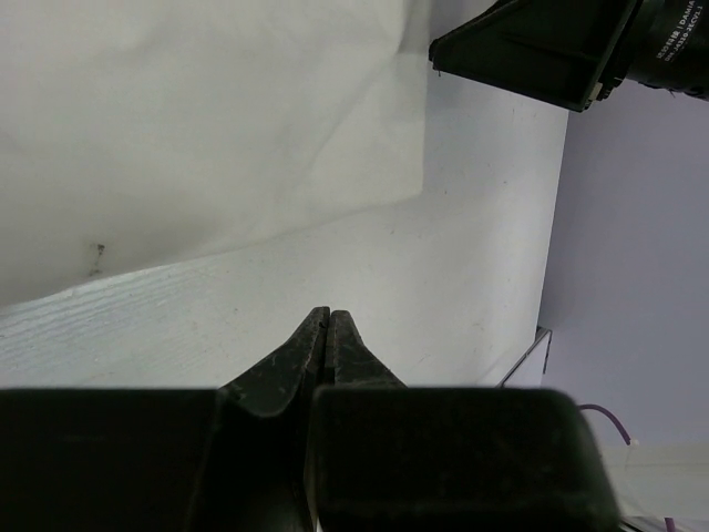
- Depth to pixel (276, 196), please. (Unit: cm) Digits only.
= 23.3
- Identify whichever of pixel (236, 146) and pixel (685, 81) lies farther from the camera.
= pixel (685, 81)
- Does the black lens @ (672, 45) appear deeper in the image than pixel (44, 208)?
= Yep
- I want to know how far pixel (478, 67) is from the camera. (Unit: cm) Digits only.
= 22.7
